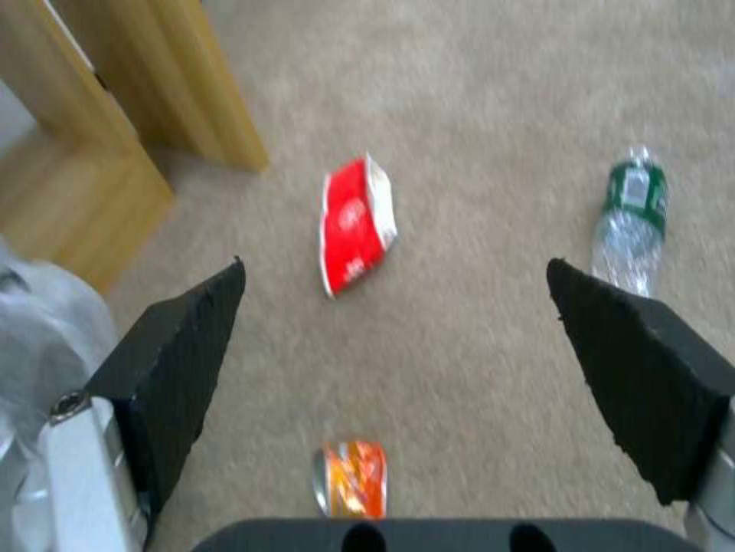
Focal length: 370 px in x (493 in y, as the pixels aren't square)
[request] what is distance of point column 196, row 530 to the camera
I need it in metres. Roughly is fine.
[reply] 0.43
[request] Which object has the greater depth, point column 654, row 362 or point column 165, row 290?
[reply] point column 165, row 290
[request] What's the depth of point column 696, row 372 in this frame? I need it in metres. Roughly is fine.
[reply] 0.07
